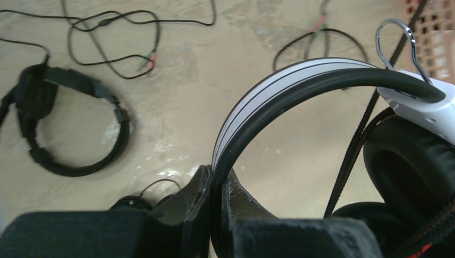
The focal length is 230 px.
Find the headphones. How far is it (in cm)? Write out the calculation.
Location: (32, 94)
Edge pixels: (36, 162), (95, 79)
Span in pixels = sqrt((95 - 36)^2 + (162 - 79)^2) = 102 px
True span: about 16.3 cm
Depth = focal length * true span / span in pixels = 230 * 16.3 / 102 = 36.8 cm
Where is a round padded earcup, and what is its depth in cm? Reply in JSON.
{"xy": [408, 156], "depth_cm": 12.8}
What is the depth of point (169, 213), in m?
0.071
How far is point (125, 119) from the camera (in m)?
0.379
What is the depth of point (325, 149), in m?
0.430
